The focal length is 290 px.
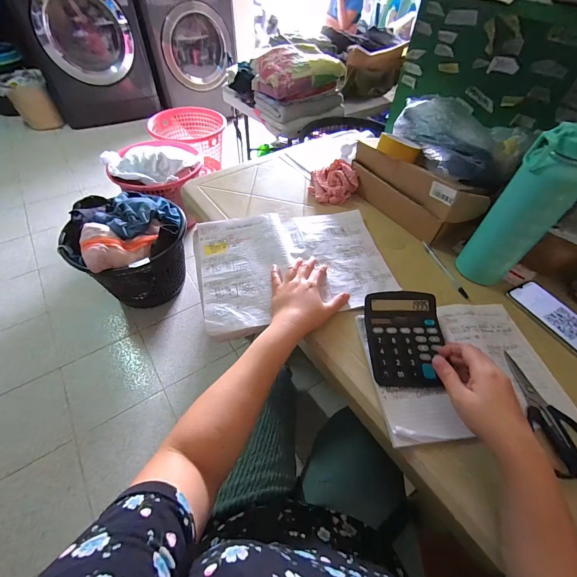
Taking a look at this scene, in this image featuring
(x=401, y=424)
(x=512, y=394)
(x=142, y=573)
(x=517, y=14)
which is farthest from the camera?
(x=517, y=14)

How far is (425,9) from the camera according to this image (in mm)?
619

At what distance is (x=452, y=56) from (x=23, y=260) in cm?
189.1

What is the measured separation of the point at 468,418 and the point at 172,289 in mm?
1188

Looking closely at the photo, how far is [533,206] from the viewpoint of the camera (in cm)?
41.3

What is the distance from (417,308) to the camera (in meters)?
0.47

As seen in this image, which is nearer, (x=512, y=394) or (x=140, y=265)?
(x=512, y=394)

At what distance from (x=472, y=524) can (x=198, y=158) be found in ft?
5.33

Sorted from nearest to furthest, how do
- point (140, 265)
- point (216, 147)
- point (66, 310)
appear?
1. point (140, 265)
2. point (66, 310)
3. point (216, 147)

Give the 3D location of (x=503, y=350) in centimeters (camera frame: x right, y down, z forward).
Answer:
(34.2, 9.9, 45.8)

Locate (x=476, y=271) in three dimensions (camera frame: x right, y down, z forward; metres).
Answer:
(0.348, -0.032, 0.533)

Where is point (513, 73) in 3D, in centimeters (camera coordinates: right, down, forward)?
(43.5, -41.4, 55.5)

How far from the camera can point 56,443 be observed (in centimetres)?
94.3

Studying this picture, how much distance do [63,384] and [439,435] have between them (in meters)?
1.25

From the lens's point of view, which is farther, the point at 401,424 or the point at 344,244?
the point at 344,244

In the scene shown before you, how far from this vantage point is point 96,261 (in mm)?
982

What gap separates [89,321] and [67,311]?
12.4cm

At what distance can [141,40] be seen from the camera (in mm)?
2059

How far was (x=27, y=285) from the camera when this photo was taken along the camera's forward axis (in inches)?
52.82

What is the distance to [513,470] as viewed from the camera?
30.5cm

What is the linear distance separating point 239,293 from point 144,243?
0.71 meters

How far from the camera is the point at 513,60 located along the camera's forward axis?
0.55 meters

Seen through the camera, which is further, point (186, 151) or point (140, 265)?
point (186, 151)
